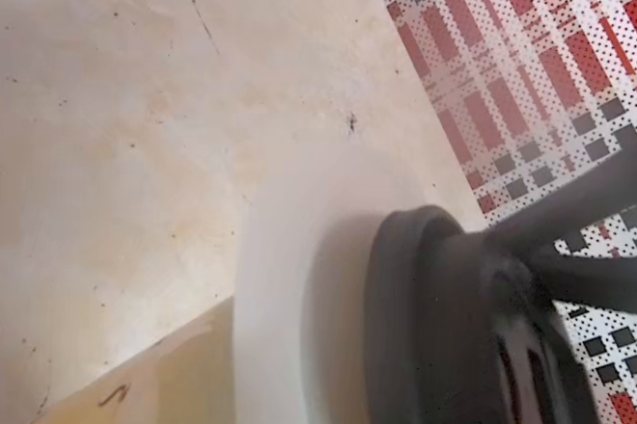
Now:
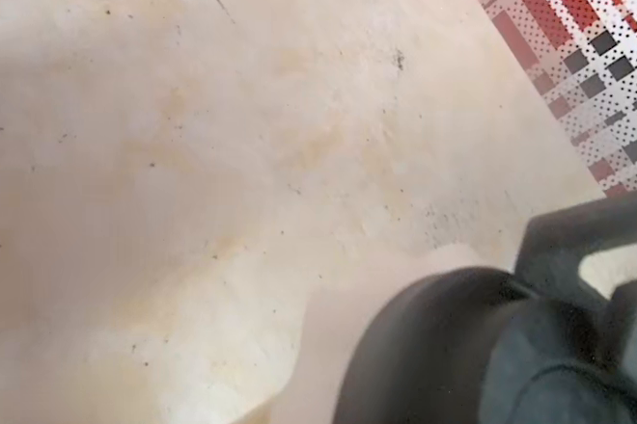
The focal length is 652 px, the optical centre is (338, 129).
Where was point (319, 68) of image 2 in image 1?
[283, 110]
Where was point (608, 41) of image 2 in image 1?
[534, 151]
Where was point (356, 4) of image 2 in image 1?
[322, 67]
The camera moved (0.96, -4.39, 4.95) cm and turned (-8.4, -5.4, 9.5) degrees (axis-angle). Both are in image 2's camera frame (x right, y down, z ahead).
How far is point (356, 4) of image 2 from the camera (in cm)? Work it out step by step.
Same point in image 1: (322, 67)
Lens distortion: small, but non-square pixels can throw off triangulation
Depth by eye ~ 50.5 cm
